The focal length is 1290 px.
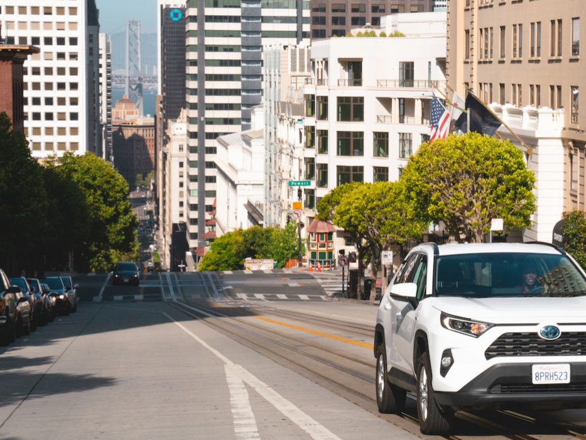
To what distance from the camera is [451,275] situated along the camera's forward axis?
500 inches

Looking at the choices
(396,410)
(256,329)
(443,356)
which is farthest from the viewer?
(256,329)

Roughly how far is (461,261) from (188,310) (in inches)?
1848

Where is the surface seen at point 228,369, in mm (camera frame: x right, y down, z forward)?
(-1061, 2461, 21458)

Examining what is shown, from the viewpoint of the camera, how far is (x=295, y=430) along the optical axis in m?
12.8

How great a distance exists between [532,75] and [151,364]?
51010 mm

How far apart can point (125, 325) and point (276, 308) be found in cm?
1740

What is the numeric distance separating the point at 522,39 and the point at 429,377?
6317 cm

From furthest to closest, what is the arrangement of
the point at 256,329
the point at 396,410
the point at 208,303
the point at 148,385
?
the point at 208,303, the point at 256,329, the point at 148,385, the point at 396,410

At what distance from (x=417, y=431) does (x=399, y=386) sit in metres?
0.86

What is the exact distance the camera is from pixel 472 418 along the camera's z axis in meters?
13.4

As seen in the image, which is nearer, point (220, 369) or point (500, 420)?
point (500, 420)

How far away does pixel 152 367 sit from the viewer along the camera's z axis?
75.1ft

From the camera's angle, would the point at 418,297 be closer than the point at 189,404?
Yes

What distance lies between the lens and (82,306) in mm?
68914

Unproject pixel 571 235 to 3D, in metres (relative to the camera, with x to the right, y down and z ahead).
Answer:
(12.04, 0.66, 55.15)

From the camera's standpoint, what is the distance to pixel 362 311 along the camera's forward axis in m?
53.5

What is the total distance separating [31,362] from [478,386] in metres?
15.6

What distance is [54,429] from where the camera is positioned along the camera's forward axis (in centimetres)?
1390

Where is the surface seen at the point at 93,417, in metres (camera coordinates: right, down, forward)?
(-2.25, 2.24, 14.89)

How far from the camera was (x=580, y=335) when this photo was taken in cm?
1131

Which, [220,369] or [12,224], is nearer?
[220,369]

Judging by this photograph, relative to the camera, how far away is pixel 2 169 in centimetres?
5189
